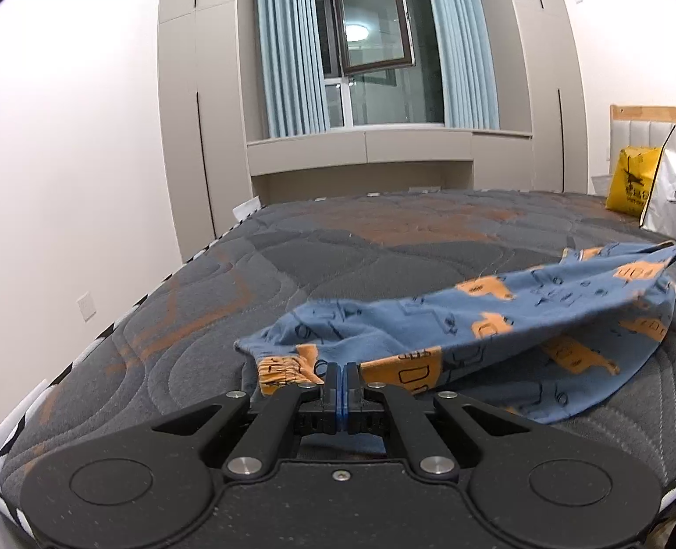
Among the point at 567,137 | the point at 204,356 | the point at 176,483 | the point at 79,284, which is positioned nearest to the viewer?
the point at 176,483

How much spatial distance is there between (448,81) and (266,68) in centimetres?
134.8

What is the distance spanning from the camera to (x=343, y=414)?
0.099 meters

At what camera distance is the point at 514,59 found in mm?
1705

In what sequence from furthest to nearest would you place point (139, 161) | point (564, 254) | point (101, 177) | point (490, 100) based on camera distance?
point (490, 100), point (139, 161), point (101, 177), point (564, 254)

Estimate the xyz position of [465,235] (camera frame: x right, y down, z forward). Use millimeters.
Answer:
(273, -87, 662)

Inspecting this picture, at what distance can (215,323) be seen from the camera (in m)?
0.362

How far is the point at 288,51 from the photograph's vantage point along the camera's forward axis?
77.98 inches

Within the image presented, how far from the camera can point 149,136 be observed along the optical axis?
5.267 ft

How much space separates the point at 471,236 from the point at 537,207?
22.50 inches

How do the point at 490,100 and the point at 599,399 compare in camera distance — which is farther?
the point at 490,100

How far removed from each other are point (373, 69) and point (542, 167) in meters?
1.397

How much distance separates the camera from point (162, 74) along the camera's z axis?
159.7 centimetres

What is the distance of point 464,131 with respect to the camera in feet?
5.838

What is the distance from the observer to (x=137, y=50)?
1324mm

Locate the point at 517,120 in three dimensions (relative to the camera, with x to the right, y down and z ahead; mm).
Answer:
(1283, -1133, 1922)

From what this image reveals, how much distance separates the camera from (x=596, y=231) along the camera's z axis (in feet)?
2.154

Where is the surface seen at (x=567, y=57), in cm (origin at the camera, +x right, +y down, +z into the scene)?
(166.4, -163.6, 155.0)

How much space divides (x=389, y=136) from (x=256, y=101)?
98.6cm

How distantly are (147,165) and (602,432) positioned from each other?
6.837 feet

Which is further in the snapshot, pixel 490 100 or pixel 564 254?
pixel 490 100

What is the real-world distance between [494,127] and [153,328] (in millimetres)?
2628

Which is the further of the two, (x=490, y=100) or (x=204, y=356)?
(x=490, y=100)
